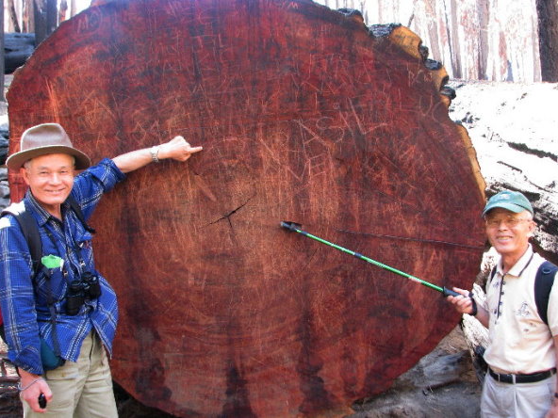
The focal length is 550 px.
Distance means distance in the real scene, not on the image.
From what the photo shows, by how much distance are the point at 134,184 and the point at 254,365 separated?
38.9 inches

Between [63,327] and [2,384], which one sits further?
[2,384]

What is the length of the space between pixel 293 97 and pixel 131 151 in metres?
0.76

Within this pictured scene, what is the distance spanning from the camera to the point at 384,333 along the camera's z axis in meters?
2.54

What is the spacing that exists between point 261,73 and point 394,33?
23.6 inches

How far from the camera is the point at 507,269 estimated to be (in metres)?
2.13

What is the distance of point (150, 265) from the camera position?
2.49 metres

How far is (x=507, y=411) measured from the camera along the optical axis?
2.09 meters

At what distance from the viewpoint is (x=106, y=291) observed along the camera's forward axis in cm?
209

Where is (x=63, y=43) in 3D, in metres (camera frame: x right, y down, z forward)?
(-0.93, -0.72, 2.39)

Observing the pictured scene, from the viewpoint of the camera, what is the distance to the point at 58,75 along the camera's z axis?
2416 millimetres

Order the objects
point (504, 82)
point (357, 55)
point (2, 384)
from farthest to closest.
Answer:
point (504, 82) → point (2, 384) → point (357, 55)

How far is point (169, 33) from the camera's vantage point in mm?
2376

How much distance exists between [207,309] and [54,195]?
89 cm

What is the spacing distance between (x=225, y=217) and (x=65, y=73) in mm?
938

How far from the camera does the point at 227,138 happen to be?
8.05 feet

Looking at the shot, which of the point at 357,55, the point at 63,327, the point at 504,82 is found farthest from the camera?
the point at 504,82

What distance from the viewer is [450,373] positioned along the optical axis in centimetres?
342

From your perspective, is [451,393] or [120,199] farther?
[451,393]

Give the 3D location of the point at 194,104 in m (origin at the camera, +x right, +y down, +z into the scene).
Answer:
(-0.37, -0.46, 2.43)

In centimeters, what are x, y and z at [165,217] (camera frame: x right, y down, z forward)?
(-51, 4, 248)

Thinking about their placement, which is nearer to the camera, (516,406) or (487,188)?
(516,406)

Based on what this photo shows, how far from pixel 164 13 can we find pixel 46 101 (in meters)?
0.65
